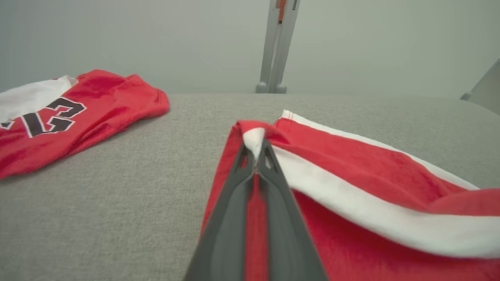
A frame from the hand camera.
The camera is 7 in above the table.
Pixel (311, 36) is 1 in above the table.
